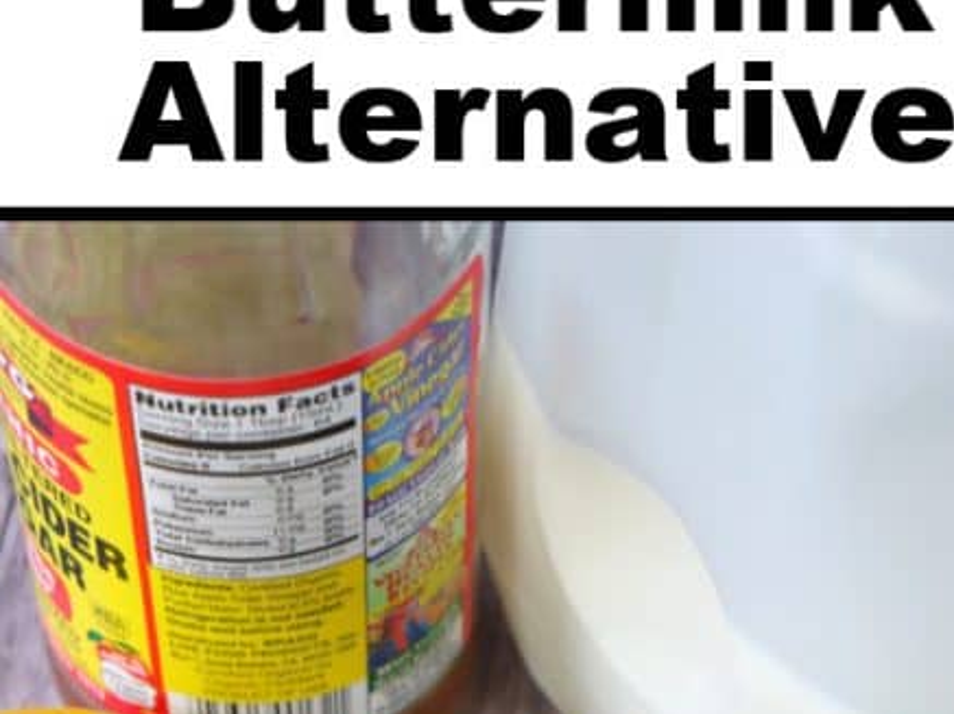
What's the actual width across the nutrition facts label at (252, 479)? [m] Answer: Around 0.041 m, I'd say.
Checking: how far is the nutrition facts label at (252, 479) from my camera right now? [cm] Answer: Looks like 81.3 cm.
